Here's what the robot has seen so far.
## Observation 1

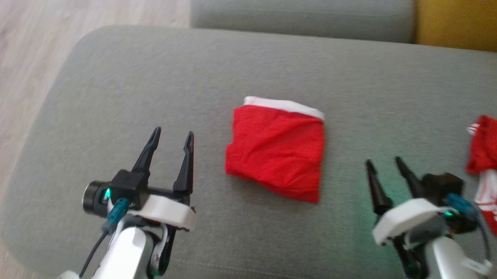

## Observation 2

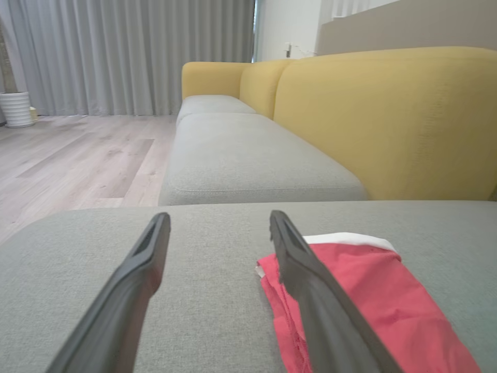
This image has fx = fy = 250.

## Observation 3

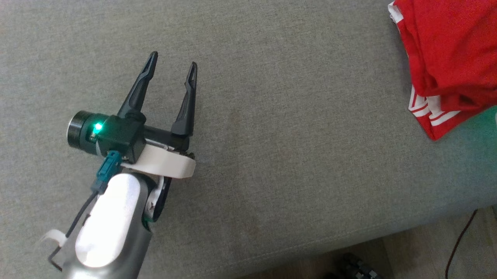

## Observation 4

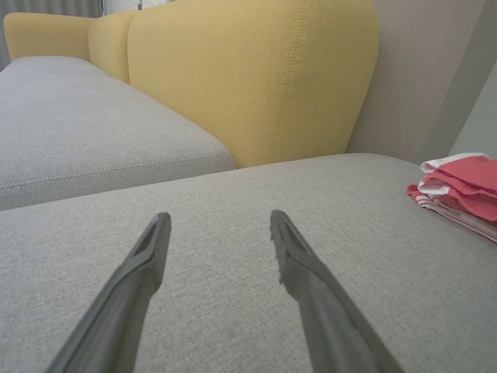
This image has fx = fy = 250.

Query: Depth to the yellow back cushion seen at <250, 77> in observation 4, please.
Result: Approximately 56.0cm
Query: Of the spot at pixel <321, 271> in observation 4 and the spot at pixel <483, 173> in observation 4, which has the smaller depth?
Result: The spot at pixel <321, 271> in observation 4
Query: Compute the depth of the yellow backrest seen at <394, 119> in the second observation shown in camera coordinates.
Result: Approximately 69.5cm
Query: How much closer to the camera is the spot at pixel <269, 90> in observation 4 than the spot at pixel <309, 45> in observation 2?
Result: 133.9cm
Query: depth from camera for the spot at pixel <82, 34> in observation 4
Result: Approximately 202.6cm
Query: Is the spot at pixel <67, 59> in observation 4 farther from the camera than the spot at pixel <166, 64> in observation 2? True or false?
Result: False
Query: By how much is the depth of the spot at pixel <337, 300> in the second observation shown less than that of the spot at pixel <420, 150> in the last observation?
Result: 56.7cm
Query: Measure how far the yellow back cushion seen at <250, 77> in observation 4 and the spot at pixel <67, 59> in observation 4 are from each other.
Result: Approximately 189.1cm
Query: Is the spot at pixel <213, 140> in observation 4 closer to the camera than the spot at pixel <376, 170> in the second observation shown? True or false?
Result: True
